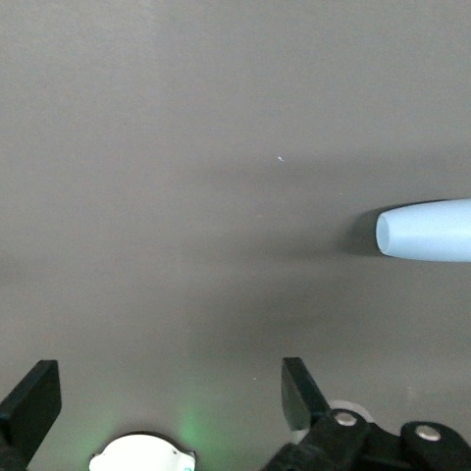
1. how far is the hand from the cup at the finger tips
In cm, please. Leave out the unit.
39.9
